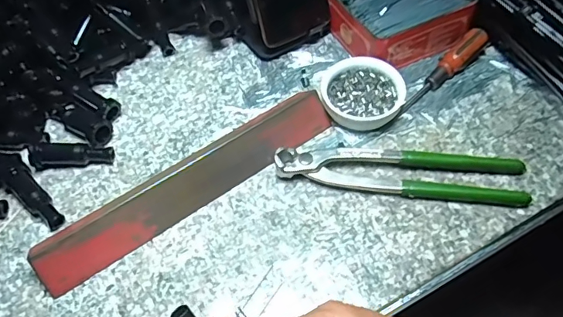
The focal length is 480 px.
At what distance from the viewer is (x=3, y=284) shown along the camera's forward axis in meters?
0.359

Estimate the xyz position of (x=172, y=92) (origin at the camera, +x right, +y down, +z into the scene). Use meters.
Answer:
(-0.105, -0.064, 0.468)

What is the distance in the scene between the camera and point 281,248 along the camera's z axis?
367mm

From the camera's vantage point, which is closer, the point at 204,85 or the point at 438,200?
the point at 438,200

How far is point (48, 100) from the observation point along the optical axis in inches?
17.56

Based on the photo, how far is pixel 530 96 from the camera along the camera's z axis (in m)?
0.452

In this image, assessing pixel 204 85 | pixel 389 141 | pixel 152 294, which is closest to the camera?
pixel 152 294

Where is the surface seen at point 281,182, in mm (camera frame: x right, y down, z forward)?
(0, 20, 402)

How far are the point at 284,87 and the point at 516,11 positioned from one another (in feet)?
0.719

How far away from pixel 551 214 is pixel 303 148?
206 millimetres

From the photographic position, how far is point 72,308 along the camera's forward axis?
1.134ft

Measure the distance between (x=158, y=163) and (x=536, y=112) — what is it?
34.1 centimetres

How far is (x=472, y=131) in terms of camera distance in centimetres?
43.0

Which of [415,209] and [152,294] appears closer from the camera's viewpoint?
[152,294]

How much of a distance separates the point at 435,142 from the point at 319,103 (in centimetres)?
10.8

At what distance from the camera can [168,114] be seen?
0.450m

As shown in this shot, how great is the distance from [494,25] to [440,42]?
51 mm

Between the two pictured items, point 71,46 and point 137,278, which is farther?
point 71,46

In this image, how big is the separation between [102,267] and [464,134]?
0.319 m

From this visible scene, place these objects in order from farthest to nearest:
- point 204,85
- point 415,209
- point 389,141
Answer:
point 204,85 > point 389,141 > point 415,209

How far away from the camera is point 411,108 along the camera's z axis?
0.446 m

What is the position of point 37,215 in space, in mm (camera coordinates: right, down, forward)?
(-196, 46, 388)

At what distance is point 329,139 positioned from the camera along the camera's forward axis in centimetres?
42.7
